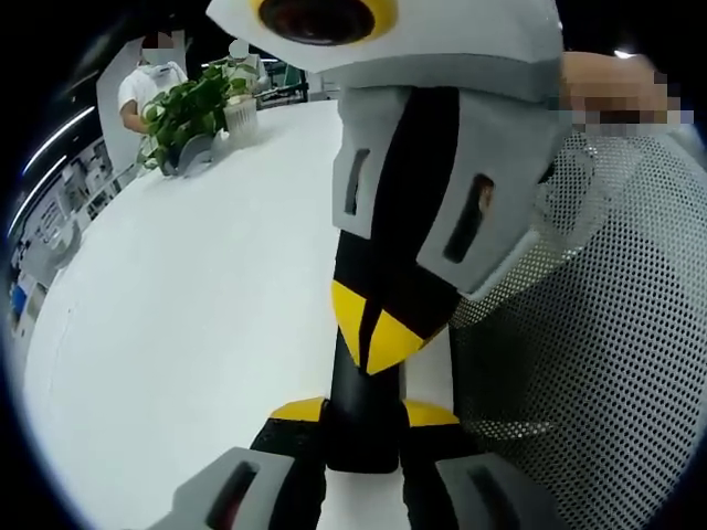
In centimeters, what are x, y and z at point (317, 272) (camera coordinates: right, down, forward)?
(-4.0, -1.0, 19.0)

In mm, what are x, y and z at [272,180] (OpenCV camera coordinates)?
(-141, -156, 306)

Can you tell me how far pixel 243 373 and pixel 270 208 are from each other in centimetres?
19.9

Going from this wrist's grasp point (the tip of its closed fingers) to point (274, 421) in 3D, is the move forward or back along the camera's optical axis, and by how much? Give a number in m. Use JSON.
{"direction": "back", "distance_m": 0.045}

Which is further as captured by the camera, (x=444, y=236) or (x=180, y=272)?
(x=180, y=272)

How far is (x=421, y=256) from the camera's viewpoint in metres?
0.076

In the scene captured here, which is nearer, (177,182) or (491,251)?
(491,251)

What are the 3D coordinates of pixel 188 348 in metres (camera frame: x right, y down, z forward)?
(-0.140, 0.050, 0.140)

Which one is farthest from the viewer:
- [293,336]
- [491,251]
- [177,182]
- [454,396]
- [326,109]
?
[326,109]

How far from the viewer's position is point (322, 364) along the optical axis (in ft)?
0.460

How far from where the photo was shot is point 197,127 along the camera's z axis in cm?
34.4

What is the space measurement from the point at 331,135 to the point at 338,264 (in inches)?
19.72

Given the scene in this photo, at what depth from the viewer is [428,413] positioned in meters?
0.086

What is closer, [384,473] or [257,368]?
[384,473]

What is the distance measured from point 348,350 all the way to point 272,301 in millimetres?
79

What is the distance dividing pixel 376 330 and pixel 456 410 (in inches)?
3.10

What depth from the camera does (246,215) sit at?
0.810 feet

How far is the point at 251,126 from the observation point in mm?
428

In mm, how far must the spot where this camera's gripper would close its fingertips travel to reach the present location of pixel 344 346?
21

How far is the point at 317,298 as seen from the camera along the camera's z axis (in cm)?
17.3

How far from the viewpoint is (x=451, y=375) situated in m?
0.135

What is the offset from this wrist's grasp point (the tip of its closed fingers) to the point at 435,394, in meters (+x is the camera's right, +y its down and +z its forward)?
(0.045, 0.017, 0.003)

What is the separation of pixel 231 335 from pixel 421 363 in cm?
13.7

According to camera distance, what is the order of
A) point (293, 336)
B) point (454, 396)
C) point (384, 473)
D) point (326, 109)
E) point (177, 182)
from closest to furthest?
point (384, 473) < point (454, 396) < point (293, 336) < point (177, 182) < point (326, 109)

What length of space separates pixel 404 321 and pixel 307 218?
18.9 cm

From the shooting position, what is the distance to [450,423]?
7.8 centimetres

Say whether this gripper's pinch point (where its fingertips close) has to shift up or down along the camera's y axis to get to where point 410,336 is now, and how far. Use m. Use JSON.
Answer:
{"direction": "up", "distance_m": 0.030}
